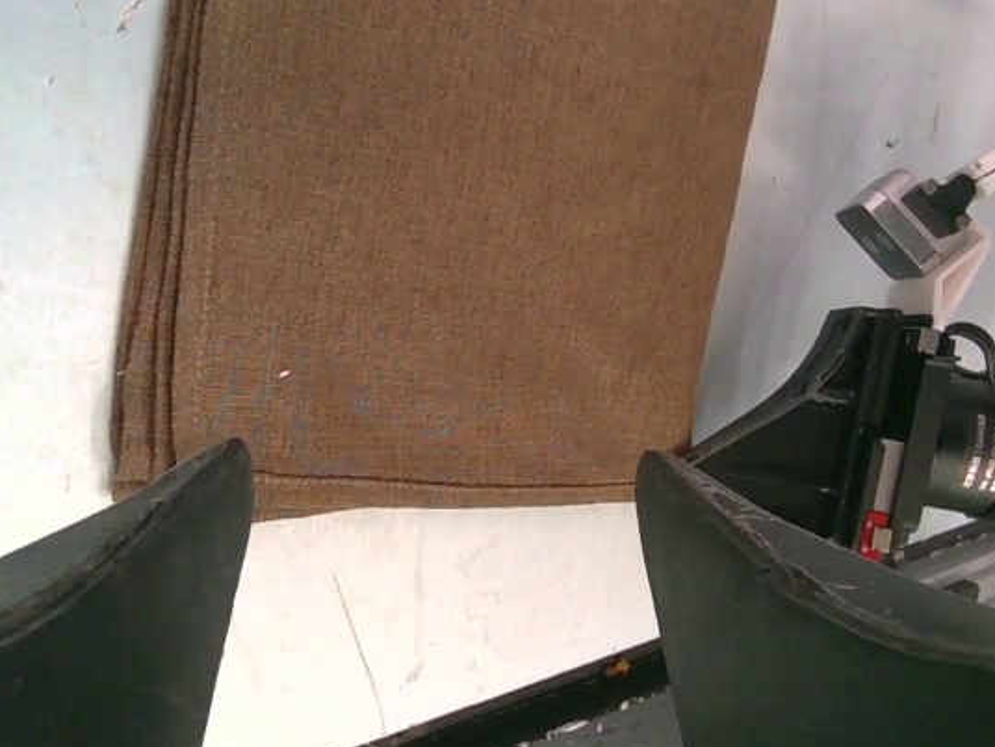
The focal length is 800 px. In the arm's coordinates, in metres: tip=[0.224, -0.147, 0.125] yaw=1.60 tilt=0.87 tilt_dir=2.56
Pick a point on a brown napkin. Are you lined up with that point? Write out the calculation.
Brown napkin: pixel (452, 114)
Going straight down, the gripper lands at: (230, 369)
Error right in the picture: about 0.080 m
Error up in the picture: about 0.078 m
Picture right, in the arm's axes = (cos(yaw), sin(yaw)) = (cos(1.60), sin(1.60)) = (-0.029, 1.000)
Picture up, in the arm's axes = (-sin(yaw), cos(yaw)) = (-1.000, -0.029)
Move = error right * picture right + error up * picture up = 0.080 * (-0.029, 1.000) + 0.078 * (-1.000, -0.029) = (-0.080, 0.078) m
Goal = tip + move = (0.224, -0.147) + (-0.080, 0.078) = (0.144, -0.069) m
Distance to move = sqrt((-0.080)^2 + 0.078^2) = 0.112 m
Lined up (within 0.02 m)? 0.112 >= 0.02, so no
